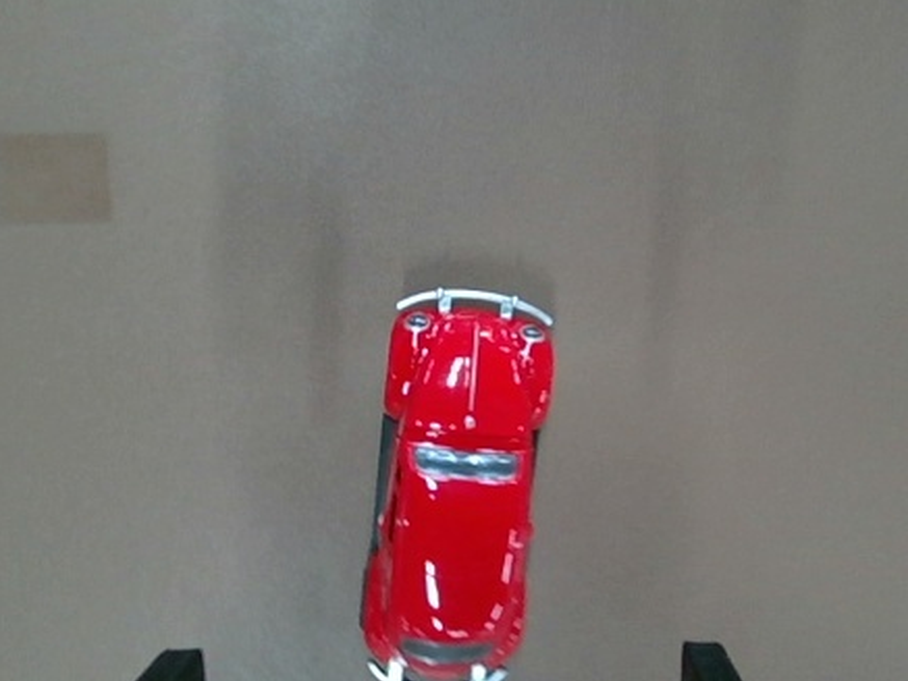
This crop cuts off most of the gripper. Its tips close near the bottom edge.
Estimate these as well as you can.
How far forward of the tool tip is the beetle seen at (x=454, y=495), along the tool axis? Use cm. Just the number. 4
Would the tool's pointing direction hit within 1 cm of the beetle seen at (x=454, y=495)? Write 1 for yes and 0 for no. 0
